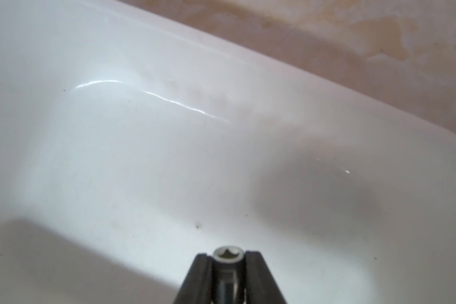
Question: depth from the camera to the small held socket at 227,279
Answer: approximately 0.081 m

